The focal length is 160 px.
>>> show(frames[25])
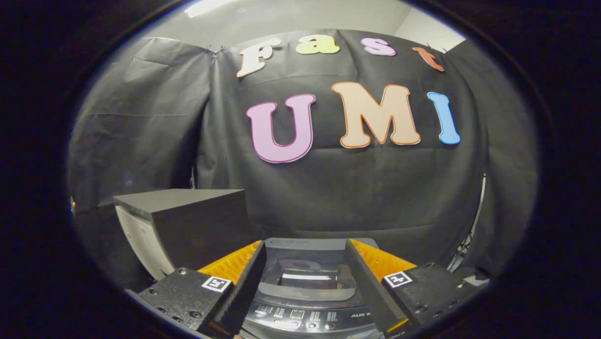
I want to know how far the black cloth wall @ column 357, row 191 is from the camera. Roughly 22.2 inches
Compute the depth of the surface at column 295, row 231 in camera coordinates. Roughly 24.3 inches
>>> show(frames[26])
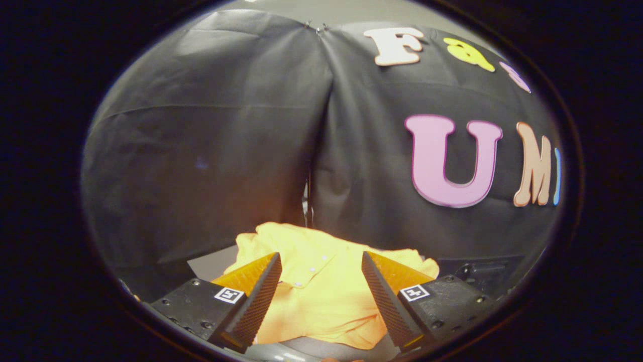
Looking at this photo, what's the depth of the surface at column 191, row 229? Roughly 10.5 inches
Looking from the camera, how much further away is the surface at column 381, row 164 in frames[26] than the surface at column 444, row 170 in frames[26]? Roughly 4.2 inches
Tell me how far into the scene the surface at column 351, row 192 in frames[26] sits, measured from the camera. Roughly 21.2 inches
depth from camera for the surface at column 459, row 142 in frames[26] Roughly 13.2 inches
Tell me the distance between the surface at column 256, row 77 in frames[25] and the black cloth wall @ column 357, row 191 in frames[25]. Roughly 30.4 inches
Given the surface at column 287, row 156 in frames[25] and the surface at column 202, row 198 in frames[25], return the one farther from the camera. The surface at column 287, row 156 in frames[25]
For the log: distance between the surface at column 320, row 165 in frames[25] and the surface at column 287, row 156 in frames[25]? Roughly 5.2 inches
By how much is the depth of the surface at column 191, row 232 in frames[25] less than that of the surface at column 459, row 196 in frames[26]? 4.7 inches
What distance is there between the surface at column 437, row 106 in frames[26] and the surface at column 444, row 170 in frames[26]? Roughly 8.9 inches
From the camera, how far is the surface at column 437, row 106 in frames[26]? Roughly 13.7 inches
